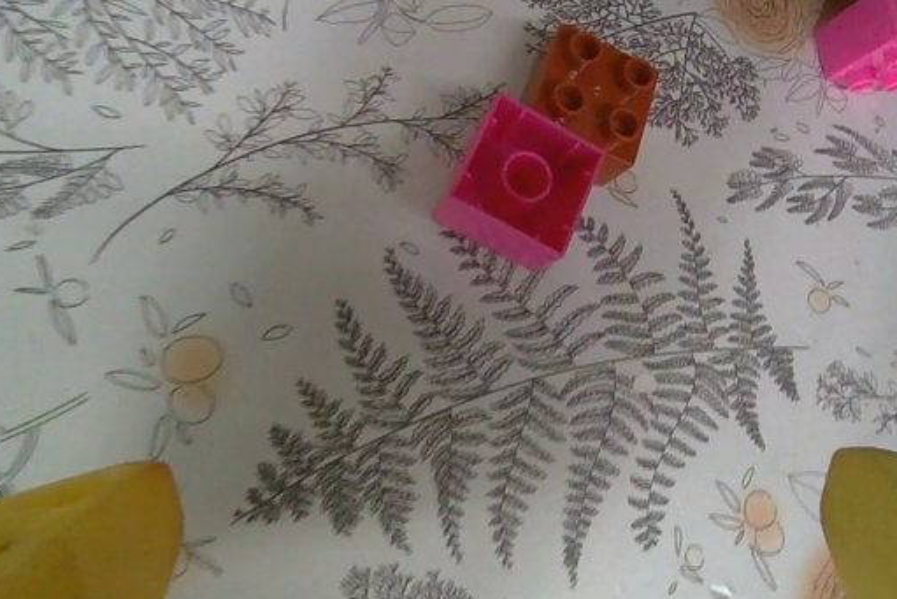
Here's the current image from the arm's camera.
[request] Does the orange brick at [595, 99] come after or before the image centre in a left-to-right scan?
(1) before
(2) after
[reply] (2) after
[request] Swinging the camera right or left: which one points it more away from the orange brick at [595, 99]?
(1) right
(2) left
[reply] (2) left
